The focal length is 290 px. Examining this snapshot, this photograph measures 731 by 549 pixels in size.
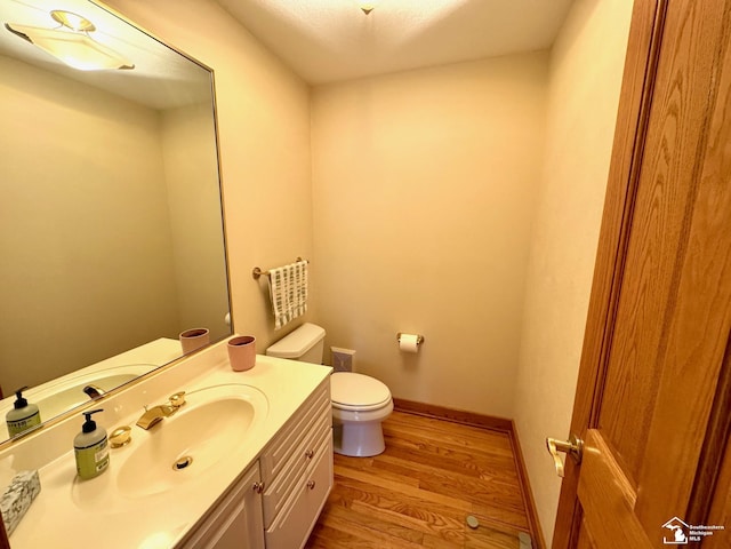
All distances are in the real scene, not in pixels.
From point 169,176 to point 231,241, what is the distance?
376 mm

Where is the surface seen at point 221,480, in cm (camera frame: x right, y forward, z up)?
(-37, 74, -53)

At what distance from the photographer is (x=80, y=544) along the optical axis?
1.91 ft

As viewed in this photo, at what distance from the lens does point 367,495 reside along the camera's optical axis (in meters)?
1.55

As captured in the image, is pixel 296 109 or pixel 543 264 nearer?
pixel 543 264

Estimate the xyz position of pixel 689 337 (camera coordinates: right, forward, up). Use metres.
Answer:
(0.42, 0.37, -0.08)

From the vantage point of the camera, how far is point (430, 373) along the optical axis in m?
2.12

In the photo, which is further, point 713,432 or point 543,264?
point 543,264

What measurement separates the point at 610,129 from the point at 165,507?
158 cm

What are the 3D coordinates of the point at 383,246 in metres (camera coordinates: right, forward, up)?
(0.13, 2.07, 0.20)

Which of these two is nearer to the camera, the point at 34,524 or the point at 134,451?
the point at 34,524

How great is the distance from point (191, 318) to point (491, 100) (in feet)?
6.61

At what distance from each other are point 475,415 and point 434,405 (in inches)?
11.6

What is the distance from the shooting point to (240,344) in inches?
51.1

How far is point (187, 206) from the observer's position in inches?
47.6

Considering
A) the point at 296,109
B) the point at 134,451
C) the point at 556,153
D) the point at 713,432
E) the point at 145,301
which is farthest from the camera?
the point at 296,109

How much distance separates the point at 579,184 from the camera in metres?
1.08

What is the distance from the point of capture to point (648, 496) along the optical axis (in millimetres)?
422

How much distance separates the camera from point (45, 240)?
2.63 feet

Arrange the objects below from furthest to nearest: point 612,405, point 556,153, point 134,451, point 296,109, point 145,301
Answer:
point 296,109
point 556,153
point 145,301
point 134,451
point 612,405

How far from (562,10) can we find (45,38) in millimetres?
1939

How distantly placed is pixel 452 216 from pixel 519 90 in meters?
0.79

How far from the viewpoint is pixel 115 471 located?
2.53 feet
